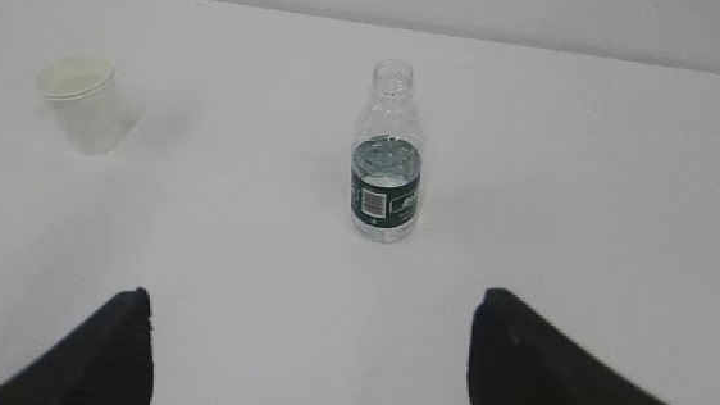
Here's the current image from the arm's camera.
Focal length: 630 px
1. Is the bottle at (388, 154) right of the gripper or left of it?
right
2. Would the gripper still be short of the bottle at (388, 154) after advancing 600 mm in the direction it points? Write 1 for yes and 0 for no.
0
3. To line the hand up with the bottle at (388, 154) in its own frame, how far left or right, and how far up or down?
71 mm to the right, 114 mm down
